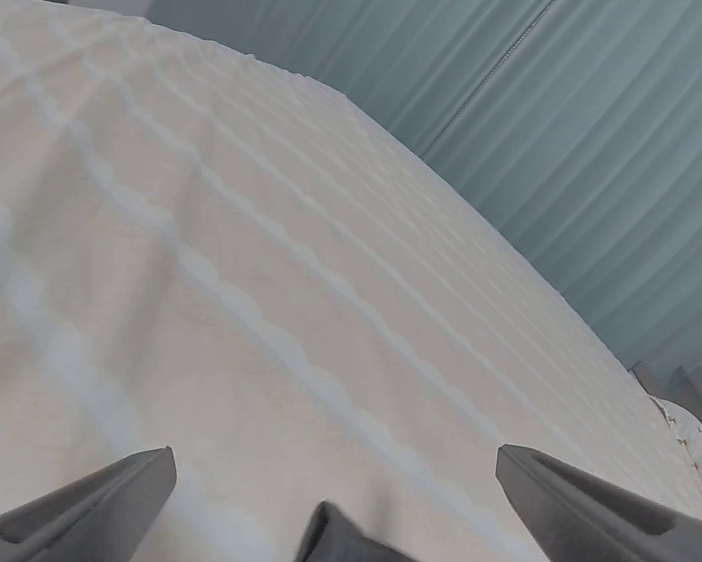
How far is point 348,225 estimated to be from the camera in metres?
0.314

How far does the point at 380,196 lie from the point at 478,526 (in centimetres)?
37.6

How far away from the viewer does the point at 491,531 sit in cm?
15.8

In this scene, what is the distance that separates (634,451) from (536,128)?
1.103 m

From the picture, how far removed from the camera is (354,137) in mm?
647

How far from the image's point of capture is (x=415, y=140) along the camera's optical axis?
4.249 ft

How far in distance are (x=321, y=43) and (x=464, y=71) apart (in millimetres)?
581

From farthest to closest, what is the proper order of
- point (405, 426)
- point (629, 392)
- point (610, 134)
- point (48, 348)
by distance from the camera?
point (610, 134)
point (629, 392)
point (405, 426)
point (48, 348)

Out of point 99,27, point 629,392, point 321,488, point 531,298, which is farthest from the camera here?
point 629,392

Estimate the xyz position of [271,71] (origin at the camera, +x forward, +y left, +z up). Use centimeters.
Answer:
(67.5, 16.5, 44.9)

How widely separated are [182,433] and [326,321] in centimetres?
10.5

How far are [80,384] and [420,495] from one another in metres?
0.149

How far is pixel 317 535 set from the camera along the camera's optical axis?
0.352ft

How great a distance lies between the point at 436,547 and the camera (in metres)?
0.132

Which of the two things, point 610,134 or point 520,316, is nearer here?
point 520,316

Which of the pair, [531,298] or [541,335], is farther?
[531,298]

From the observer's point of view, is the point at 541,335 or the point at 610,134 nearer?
the point at 541,335

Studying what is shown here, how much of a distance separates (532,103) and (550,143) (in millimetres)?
160

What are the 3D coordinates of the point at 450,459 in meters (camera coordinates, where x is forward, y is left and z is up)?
(0.181, -0.056, -0.099)

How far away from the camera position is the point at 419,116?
1259mm

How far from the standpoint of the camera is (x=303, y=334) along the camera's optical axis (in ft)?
0.582

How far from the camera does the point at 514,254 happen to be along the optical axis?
3.032 ft

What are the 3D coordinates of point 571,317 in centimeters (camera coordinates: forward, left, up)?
(86.0, -59.1, -9.6)
